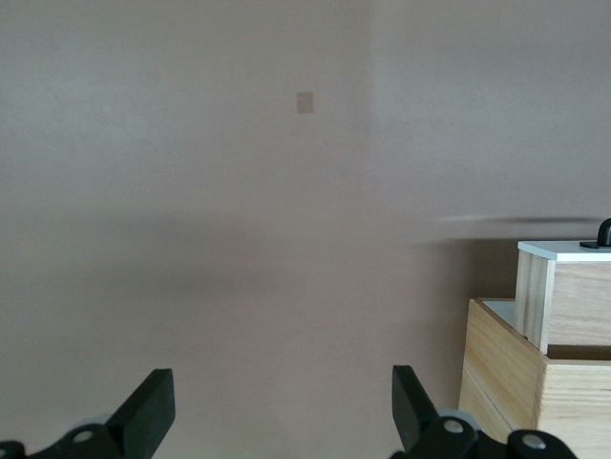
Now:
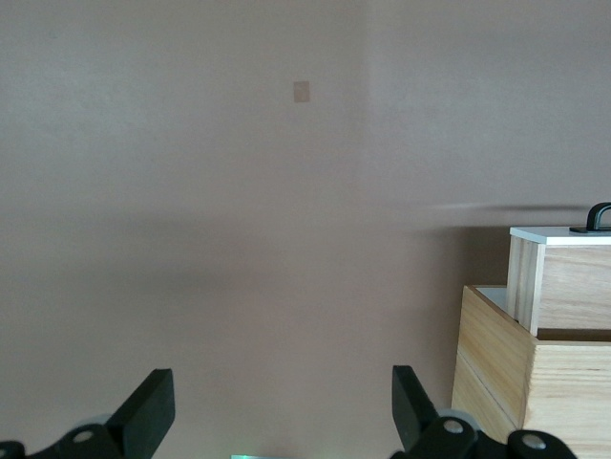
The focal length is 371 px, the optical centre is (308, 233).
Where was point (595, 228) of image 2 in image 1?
[606, 243]
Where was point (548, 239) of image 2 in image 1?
[558, 255]
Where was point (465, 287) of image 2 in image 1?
[471, 300]
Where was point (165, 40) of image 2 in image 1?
[167, 51]
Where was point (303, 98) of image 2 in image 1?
[306, 108]
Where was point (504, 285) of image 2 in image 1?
[511, 299]
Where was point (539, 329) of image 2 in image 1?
[549, 346]
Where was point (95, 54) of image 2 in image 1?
[97, 64]
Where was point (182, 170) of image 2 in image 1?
[184, 182]
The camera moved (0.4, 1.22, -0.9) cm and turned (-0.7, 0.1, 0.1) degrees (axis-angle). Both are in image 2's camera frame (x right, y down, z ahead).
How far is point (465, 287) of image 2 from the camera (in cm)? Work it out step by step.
Match in image 1: (471, 300)
Lens distortion: small
With the camera's turn undone = (471, 300) rotated by (0.7, -0.1, -0.1) degrees = (470, 295)
Parallax in y = 295 - 287 = 8 px, too small to triangulate
Depth ≈ 60.6 cm
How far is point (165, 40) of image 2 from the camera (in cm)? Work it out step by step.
Match in image 1: (167, 51)
Lens distortion: small
With the camera's turn undone = (167, 51) rotated by (0.7, -0.1, -0.1) degrees = (165, 45)
Parallax in y = 45 - 40 = 5 px, too small to triangulate
Depth ≈ 54.7 cm
